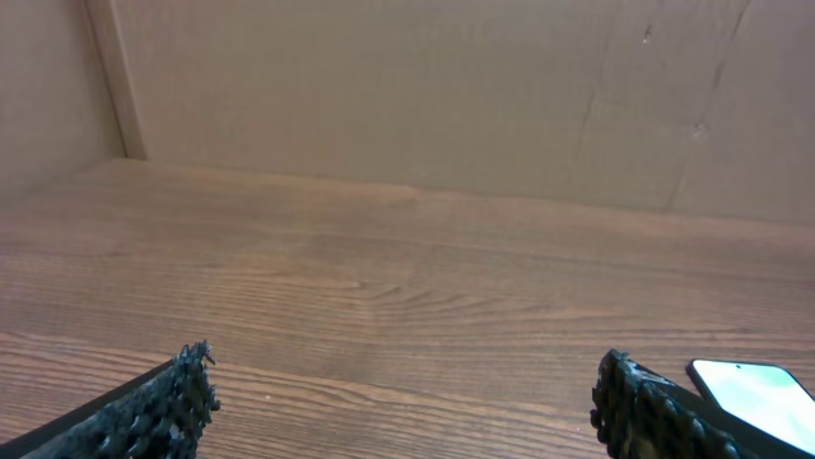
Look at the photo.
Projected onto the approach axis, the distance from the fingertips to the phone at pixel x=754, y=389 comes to 15.0 cm.
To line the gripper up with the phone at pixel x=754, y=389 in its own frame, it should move 25.6 cm to the right and 16.7 cm down.
